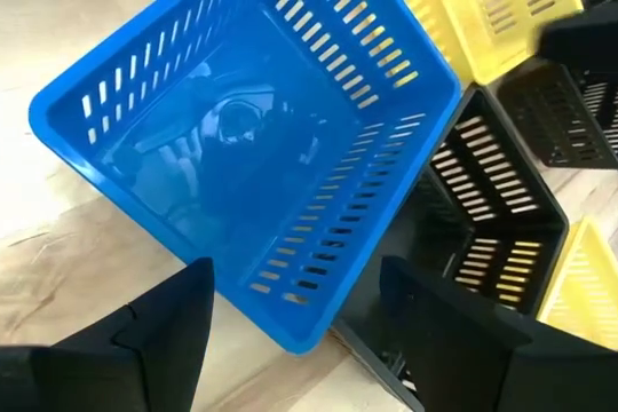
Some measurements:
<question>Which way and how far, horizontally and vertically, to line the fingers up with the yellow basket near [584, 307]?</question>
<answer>22.8 cm right and 10.6 cm down, roughly.</answer>
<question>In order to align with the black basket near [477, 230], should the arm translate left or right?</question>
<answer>Confirmed: right.</answer>
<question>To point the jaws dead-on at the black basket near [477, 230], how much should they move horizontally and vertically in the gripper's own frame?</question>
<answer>Move the gripper 13.7 cm right and 4.5 cm down.</answer>
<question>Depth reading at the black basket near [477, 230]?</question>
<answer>Its depth is about 25.4 cm.</answer>
